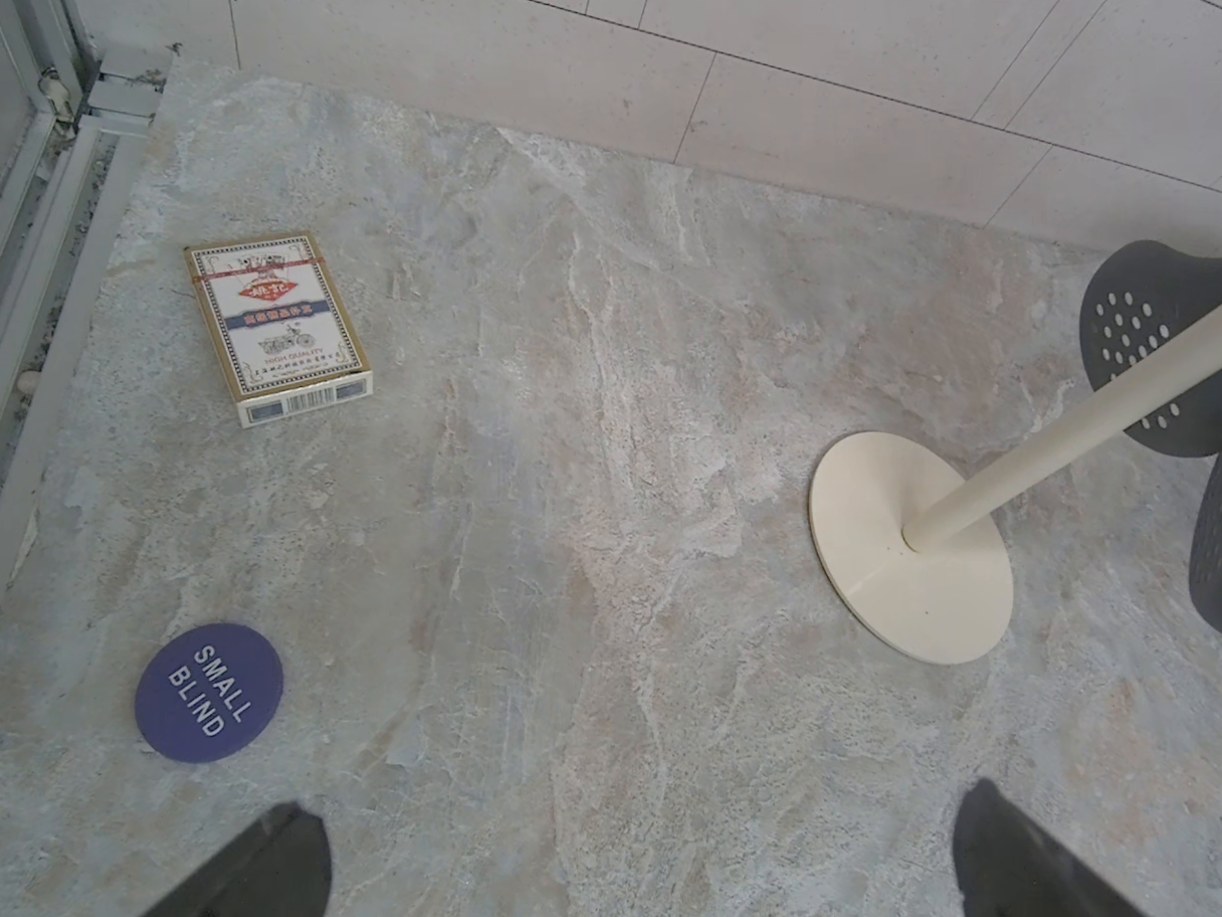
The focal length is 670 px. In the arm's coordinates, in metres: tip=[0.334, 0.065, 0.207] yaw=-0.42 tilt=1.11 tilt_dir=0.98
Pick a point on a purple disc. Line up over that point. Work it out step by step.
Purple disc: pixel (214, 677)
Going straight down, the gripper lands at: (479, 898)
Gap right in the picture: about -0.107 m
Gap up in the picture: about 0.065 m
Picture right, in the arm's axes = (cos(yaw), sin(yaw)) = (cos(-0.42), sin(-0.42)) = (0.913, -0.408)
Picture up, in the arm's axes = (-sin(yaw), cos(yaw)) = (0.408, 0.913)
Move = gap right * picture right + gap up * picture up = -0.107 * (0.913, -0.408) + 0.065 * (0.408, 0.913) = (-0.071, 0.103) m
Target = tip + move = (0.334, 0.065) + (-0.071, 0.103) = (0.263, 0.168) m
Distance to move = sqrt((-0.071)^2 + 0.103^2) = 0.125 m
Lined up before moving (within 0.02 m)? 0.125 >= 0.02, so no
